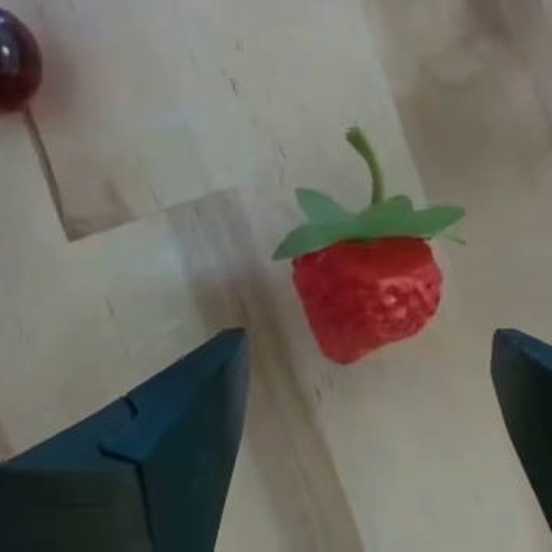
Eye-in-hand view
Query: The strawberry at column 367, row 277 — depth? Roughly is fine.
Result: 4 inches
